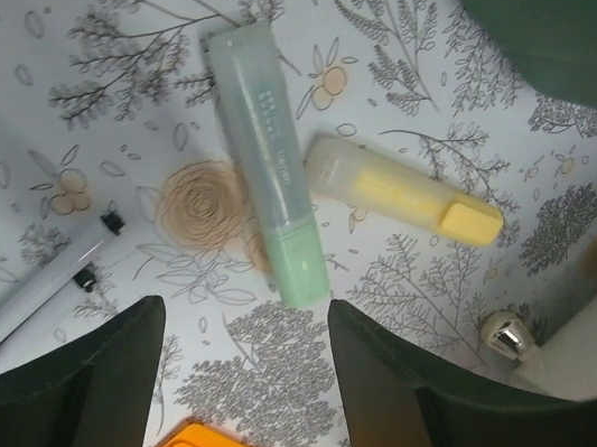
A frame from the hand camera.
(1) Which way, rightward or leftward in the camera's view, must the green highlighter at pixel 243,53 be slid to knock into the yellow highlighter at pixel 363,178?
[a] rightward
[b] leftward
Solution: a
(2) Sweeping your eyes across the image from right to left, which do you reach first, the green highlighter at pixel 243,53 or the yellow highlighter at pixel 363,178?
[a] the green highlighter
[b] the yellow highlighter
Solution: b
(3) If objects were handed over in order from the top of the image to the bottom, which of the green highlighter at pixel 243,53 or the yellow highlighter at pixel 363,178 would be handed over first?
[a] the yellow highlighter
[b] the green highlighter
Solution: b
